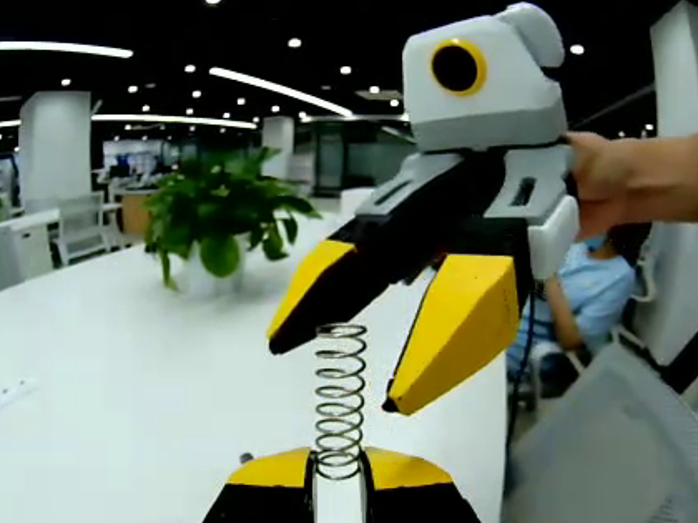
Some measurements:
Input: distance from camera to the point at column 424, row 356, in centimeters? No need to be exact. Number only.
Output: 8
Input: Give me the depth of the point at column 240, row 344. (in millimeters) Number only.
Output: 509
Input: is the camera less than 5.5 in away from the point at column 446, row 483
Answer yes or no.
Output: yes
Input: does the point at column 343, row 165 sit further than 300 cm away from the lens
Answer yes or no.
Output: yes
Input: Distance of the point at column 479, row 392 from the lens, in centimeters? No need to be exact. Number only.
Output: 41
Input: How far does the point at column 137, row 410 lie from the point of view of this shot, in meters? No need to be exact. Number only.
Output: 0.33
